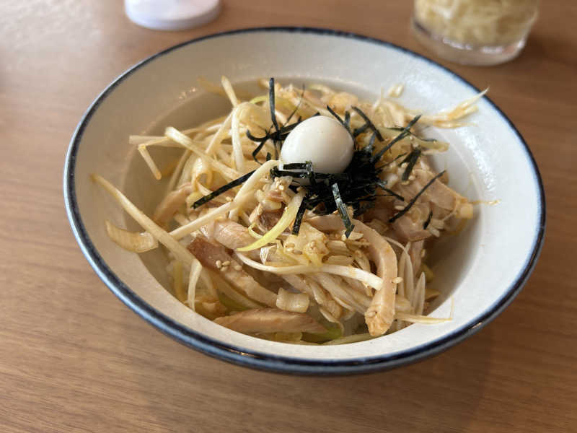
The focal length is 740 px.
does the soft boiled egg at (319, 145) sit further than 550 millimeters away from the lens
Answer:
no
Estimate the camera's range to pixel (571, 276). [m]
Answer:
0.285 meters
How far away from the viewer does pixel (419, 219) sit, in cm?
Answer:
26.6 centimeters
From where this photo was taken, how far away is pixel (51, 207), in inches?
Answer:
11.5 inches
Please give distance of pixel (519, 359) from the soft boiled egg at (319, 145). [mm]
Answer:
102 millimeters
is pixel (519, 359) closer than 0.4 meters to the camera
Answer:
yes
